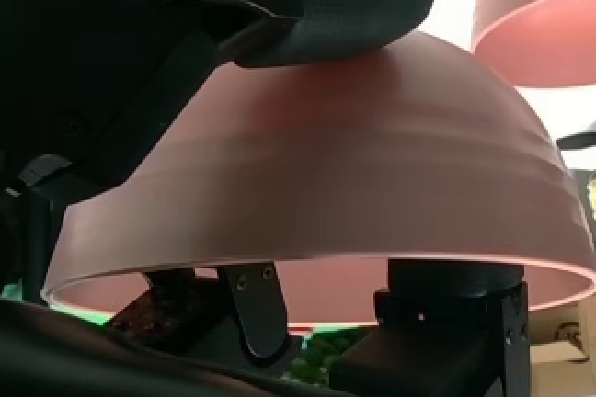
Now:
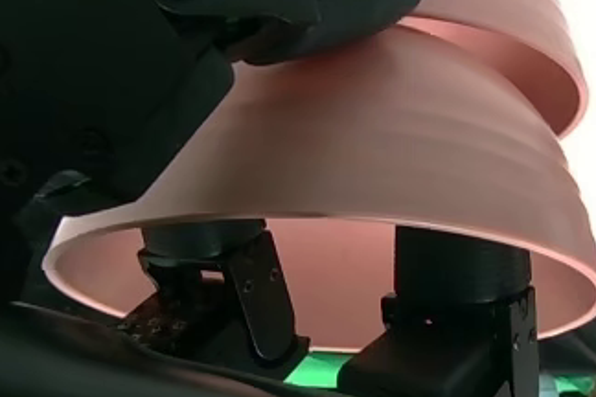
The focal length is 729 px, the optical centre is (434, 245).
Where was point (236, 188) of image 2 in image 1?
moved
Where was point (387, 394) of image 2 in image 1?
on the gripper
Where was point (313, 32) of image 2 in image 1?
on the gripper
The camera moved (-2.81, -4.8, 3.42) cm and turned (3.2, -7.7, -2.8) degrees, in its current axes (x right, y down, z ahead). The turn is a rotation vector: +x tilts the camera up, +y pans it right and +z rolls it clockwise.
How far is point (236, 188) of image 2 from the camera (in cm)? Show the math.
Match in image 1: it moved, so can't triangulate
Estimated depth ≈ 11.1 cm
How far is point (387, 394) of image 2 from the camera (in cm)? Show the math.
Match in image 1: it moves with the camera, so can't triangulate
Estimated depth ≈ 11.8 cm
